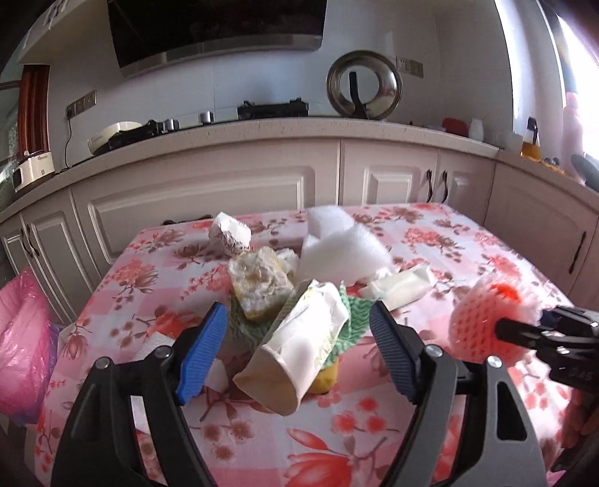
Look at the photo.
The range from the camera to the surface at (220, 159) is 450 millimetres.
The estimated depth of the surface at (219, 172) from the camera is 465 millimetres.
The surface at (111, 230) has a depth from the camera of 476 millimetres.
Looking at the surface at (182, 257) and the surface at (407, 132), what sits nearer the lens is the surface at (182, 257).
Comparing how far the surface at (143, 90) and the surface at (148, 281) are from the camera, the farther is the surface at (143, 90).
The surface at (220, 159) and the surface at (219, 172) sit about 29 millimetres from each other.
